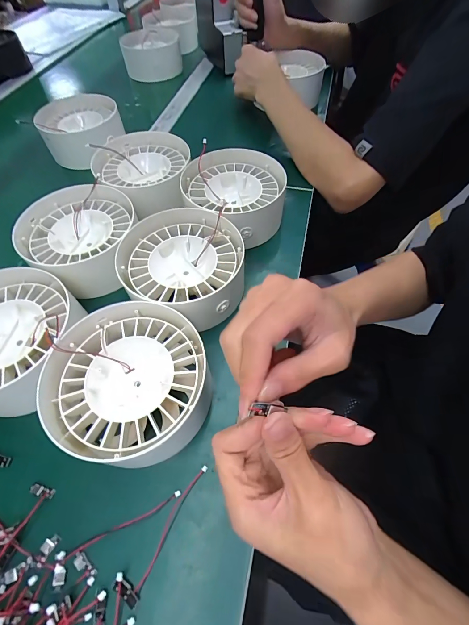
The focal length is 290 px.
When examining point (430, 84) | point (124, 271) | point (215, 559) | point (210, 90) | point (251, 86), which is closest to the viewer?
point (215, 559)

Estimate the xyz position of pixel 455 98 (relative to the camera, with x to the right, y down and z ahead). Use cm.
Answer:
(29.0, -28.0, 38.2)

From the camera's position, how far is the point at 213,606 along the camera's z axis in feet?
0.73

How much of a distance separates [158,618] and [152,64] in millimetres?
946

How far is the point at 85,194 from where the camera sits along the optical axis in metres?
0.39

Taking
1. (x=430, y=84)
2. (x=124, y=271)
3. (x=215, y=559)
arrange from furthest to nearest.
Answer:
(x=430, y=84) → (x=124, y=271) → (x=215, y=559)

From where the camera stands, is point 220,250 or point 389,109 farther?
point 389,109

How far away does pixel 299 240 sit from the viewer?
1.384ft

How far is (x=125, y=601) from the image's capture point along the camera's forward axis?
219mm

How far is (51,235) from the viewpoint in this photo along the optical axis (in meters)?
0.37

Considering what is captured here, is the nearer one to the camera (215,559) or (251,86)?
(215,559)

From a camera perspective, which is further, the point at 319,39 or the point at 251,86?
the point at 319,39

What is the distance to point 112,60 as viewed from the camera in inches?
33.45

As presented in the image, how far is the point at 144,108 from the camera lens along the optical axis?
0.67 meters

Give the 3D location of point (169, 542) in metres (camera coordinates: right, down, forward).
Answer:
(-0.053, 0.187, 0.237)

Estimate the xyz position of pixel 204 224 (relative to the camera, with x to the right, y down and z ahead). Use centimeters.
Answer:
(-3.7, -11.1, 36.7)

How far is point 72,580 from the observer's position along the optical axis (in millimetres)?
224

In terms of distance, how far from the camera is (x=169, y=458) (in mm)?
272

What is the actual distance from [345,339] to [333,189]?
0.33 m

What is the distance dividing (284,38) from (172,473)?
771mm

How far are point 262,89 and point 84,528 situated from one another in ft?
2.06

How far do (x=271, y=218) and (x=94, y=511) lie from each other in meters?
0.36

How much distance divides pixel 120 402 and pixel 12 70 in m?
1.00
